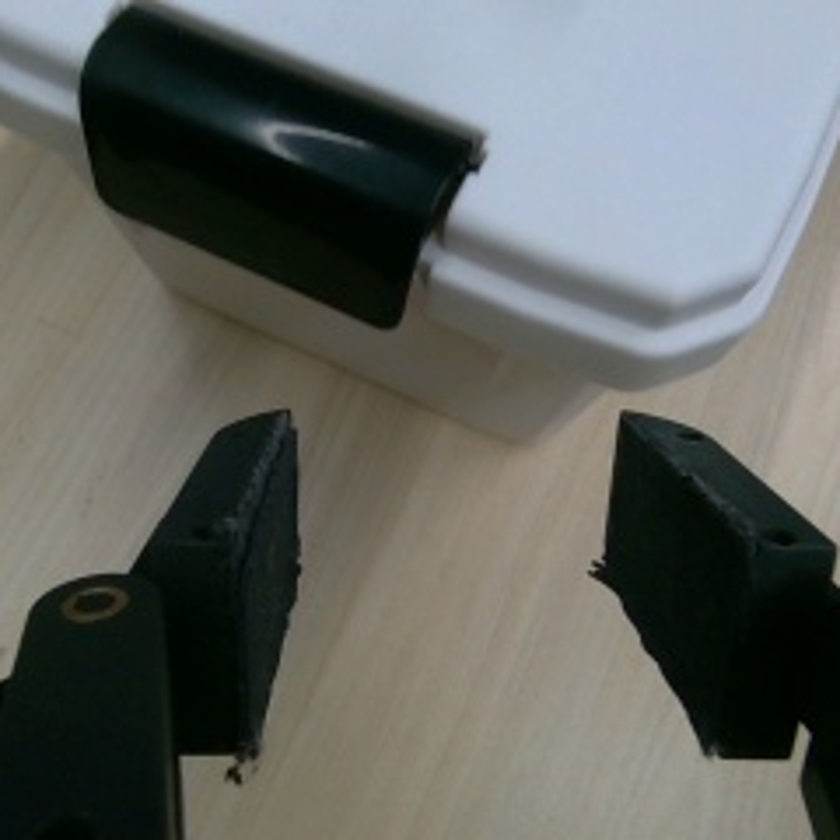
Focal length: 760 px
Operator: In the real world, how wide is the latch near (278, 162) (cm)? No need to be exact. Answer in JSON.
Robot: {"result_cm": 4}
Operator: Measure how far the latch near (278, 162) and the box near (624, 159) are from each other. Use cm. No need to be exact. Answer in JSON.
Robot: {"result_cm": 6}
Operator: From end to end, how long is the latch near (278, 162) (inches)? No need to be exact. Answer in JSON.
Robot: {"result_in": 3}
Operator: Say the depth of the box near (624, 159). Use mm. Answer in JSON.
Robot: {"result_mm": 129}
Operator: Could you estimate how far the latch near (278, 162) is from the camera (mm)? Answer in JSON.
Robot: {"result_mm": 130}
